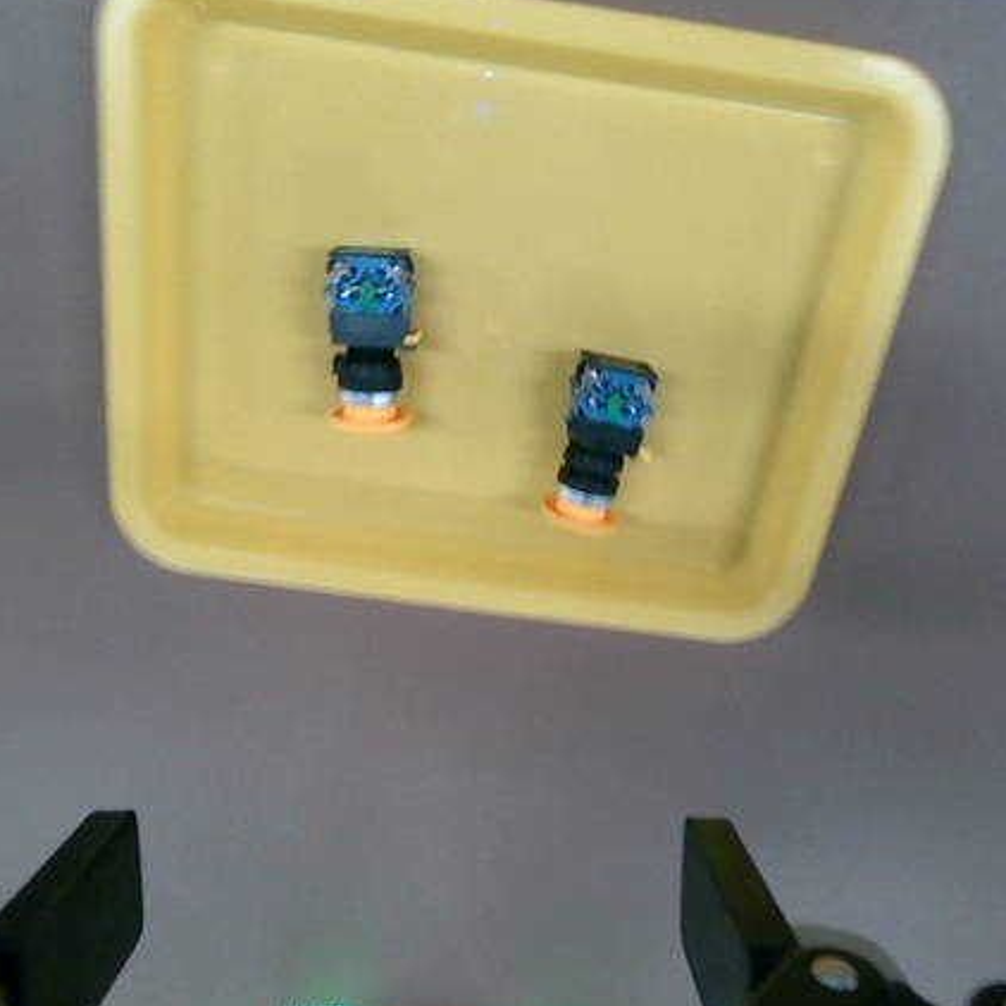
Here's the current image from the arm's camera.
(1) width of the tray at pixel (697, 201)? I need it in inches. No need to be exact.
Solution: Around 13 inches.
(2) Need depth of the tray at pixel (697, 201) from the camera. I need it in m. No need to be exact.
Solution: Around 0.40 meters.
